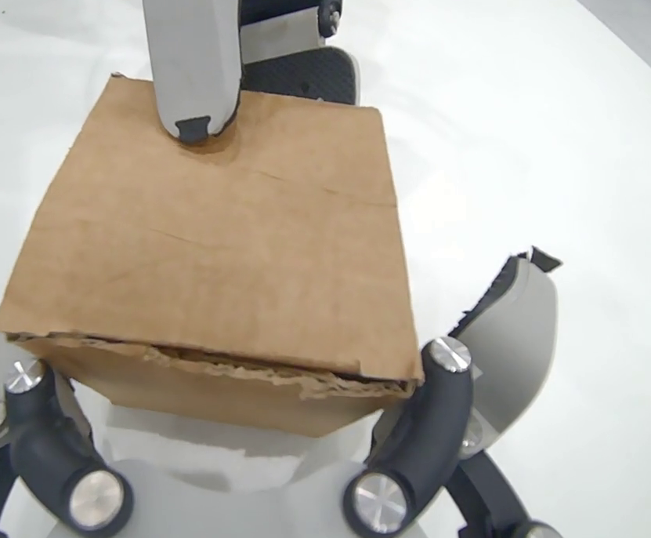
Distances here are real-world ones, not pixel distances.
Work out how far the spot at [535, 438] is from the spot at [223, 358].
Approx. 15.0 cm.
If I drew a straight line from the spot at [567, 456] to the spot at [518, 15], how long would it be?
Approx. 35.5 cm.
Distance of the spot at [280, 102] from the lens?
Approx. 10.5 cm.
